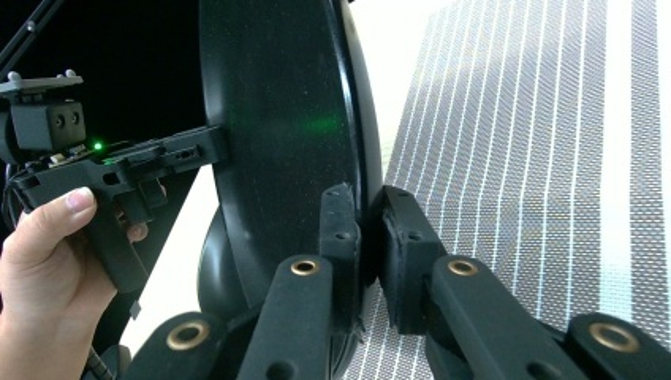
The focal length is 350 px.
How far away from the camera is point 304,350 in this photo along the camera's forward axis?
0.051m

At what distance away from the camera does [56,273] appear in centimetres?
23.3

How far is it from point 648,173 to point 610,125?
0.035 meters

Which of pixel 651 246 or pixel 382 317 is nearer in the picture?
pixel 651 246

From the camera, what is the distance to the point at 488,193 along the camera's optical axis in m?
0.220

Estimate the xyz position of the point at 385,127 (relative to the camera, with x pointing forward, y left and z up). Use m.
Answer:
(0.328, -0.048, 0.059)

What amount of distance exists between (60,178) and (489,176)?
267mm

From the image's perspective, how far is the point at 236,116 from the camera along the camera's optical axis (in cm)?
23.4

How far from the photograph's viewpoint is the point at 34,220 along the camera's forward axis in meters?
0.204

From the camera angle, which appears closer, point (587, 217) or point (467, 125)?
point (587, 217)

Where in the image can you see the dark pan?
[277,119]

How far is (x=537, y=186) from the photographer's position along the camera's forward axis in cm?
20.0

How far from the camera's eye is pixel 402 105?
32.4 cm

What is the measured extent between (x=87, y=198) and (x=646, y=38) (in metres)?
0.341

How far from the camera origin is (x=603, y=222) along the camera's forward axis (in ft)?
0.554

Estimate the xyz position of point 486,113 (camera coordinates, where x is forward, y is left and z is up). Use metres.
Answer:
(0.250, -0.111, 0.056)

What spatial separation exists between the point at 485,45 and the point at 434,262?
268 mm

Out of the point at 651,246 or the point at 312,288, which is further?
the point at 651,246
